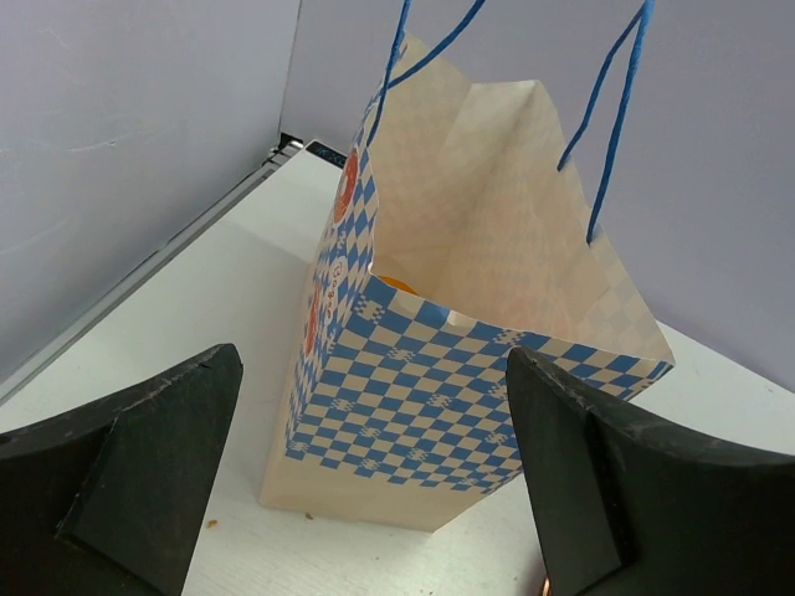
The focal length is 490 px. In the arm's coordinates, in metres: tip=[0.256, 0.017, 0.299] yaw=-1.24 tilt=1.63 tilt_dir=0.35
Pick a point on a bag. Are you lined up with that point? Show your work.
Bag: at (456, 260)
Where the gripper would land, going straight down: (245, 582)
Gap right in the picture ≈ 0.141 m
Gap up in the picture ≈ 0.282 m
Picture right, in the arm's axes = (cos(yaw), sin(yaw)) = (cos(-1.24), sin(-1.24)) = (0.325, -0.946)
Picture up, in the arm's axes = (-sin(yaw), cos(yaw)) = (0.946, 0.325)
Move = gap right · picture right + gap up · picture up = 0.141 · (0.325, -0.946) + 0.282 · (0.946, 0.325) = (0.313, -0.042) m
Goal = tip + move = (0.256, 0.017) + (0.313, -0.042) = (0.569, -0.025) m
Distance to move = √(0.313² + (-0.042)²) = 0.316 m
Lined up (within 0.02 m)? 0.316 ≥ 0.02, so no
